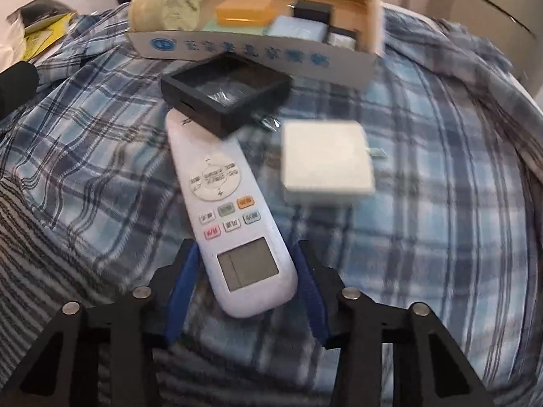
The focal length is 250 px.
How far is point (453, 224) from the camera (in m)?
0.115
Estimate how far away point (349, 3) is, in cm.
23.2
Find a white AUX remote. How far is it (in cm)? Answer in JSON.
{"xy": [247, 261], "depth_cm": 11.2}
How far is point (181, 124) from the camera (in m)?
0.156
